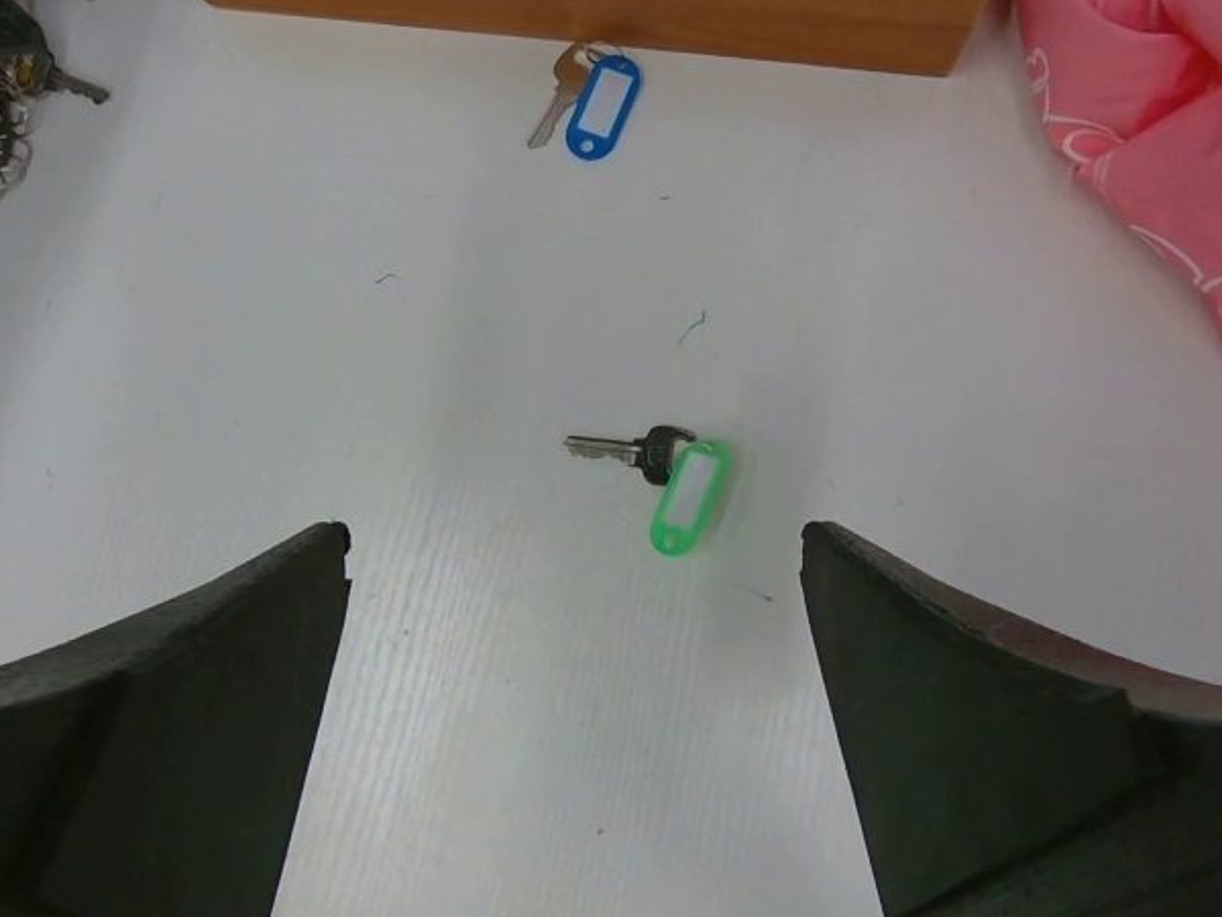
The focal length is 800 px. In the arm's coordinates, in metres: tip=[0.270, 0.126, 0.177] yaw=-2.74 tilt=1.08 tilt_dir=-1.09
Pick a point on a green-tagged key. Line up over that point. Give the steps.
Green-tagged key: pixel (699, 475)
Going straight down, the gripper lands at: (641, 566)
Error right in the image ~ 0.023 m
Error up in the image ~ 0.034 m
Image right, in the arm's axes = (cos(yaw), sin(yaw)) = (cos(-2.74), sin(-2.74)) = (-0.920, -0.391)
Image up, in the arm's axes = (-sin(yaw), cos(yaw)) = (0.391, -0.920)
Move = error right * image right + error up * image up = 0.023 * (-0.920, -0.391) + 0.034 * (0.391, -0.920) = (-0.008, -0.040) m
Target = tip + move = (0.270, 0.126) + (-0.008, -0.040) = (0.262, 0.086) m
Length of the move = sqrt((-0.008)**2 + (-0.040)**2) = 0.041 m
Lined up to begin with (within 0.02 m)? 0.041 >= 0.02, so no
